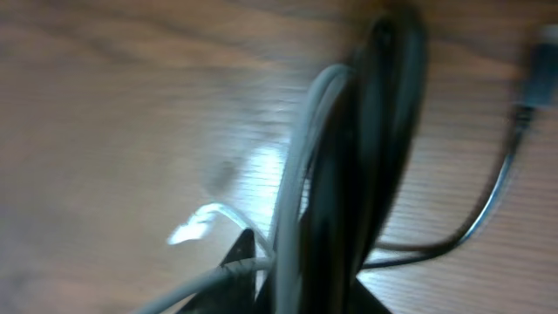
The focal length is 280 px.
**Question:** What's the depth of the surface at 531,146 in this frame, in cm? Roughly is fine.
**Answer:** 11 centimetres

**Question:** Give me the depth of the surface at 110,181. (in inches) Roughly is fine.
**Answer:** 7 inches

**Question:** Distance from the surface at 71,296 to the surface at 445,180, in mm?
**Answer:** 320 millimetres

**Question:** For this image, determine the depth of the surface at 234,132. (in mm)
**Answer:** 147 millimetres

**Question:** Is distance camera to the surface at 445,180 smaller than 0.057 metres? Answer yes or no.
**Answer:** no

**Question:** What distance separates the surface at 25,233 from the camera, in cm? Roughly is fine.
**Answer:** 24 centimetres

